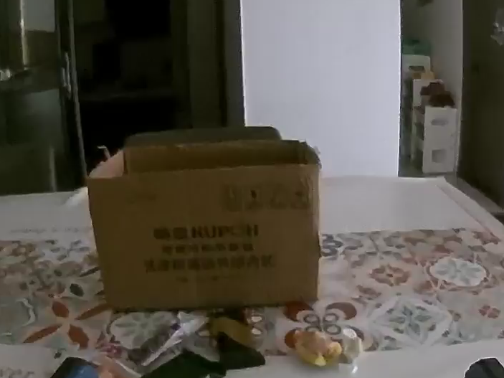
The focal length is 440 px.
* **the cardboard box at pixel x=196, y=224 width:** 9 inches.
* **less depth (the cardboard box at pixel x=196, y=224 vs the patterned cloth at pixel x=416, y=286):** The cardboard box.
